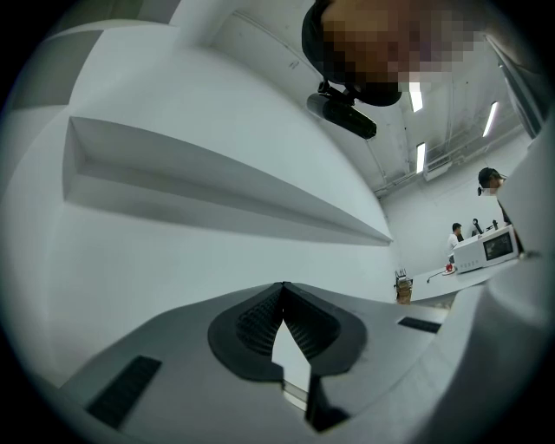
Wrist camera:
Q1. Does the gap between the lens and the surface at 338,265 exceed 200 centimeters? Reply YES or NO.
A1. NO.

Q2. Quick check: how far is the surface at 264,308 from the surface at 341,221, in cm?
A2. I'd say 93.4 centimeters.

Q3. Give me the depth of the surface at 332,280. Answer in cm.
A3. Around 67.2 centimeters.

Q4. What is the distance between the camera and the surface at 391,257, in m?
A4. About 2.714 meters from the camera.

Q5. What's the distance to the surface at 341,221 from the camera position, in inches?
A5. About 34.9 inches from the camera.

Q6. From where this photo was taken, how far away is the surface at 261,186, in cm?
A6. About 43.7 centimeters.

